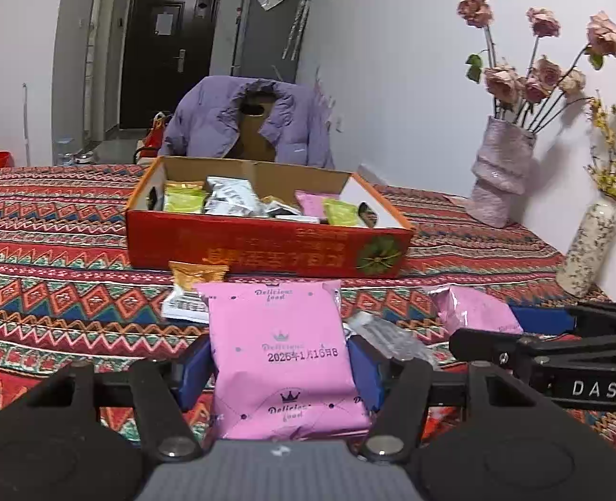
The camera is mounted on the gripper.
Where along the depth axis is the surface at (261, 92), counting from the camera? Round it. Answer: 1.2 metres
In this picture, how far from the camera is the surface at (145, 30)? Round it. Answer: 3.6 metres
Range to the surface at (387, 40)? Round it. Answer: 1.4 metres
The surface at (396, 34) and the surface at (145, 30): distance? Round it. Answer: 3.8 metres
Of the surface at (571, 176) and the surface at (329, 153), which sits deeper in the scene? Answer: The surface at (329, 153)
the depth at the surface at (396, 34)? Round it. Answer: 1.3 metres
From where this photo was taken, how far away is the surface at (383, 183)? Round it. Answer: 1.5 metres
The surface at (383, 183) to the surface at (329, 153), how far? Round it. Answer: 0.3 metres
